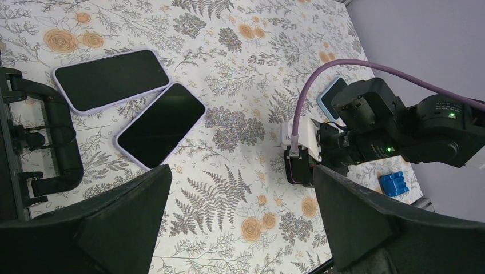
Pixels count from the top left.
What is the depth value of the phone at <100, 83>? Round it.
approximately 35 centimeters

The phone at <100, 83> - right of the hand or not?
no

